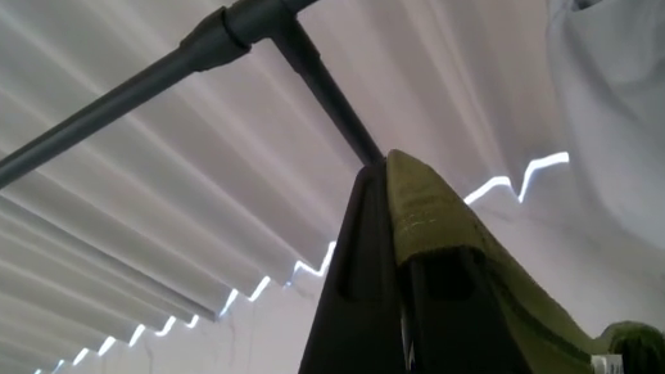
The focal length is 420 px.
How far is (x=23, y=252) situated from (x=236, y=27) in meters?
1.58

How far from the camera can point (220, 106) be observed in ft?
3.87

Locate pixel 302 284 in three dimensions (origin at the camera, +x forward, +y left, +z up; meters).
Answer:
(1.680, 0.118, -0.390)

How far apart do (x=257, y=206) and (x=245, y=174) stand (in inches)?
5.04

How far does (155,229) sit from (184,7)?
782mm

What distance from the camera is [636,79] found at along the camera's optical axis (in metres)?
0.44

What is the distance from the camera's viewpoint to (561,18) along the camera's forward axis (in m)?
0.47

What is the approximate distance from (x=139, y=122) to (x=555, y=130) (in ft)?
4.12

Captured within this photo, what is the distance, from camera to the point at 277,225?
150.8cm

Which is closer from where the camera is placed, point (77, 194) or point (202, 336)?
point (77, 194)

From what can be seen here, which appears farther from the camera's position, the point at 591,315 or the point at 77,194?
the point at 77,194

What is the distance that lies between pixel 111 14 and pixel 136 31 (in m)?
0.06

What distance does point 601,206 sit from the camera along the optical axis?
23.35 inches

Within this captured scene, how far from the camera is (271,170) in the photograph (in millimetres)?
1365

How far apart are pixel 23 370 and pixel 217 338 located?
3.978ft

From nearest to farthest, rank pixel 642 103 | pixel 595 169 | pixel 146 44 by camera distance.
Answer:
pixel 642 103, pixel 595 169, pixel 146 44

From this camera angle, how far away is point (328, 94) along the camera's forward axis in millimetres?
329

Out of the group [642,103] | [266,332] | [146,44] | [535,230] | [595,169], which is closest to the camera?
[642,103]

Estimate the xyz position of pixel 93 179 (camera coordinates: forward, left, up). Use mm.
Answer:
(1265, 710, 23)

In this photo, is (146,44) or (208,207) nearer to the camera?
(146,44)

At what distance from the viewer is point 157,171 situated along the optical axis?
1281mm

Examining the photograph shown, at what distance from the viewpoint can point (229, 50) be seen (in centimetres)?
29.1

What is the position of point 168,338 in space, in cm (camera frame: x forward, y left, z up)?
(187.9, 72.1, -67.1)
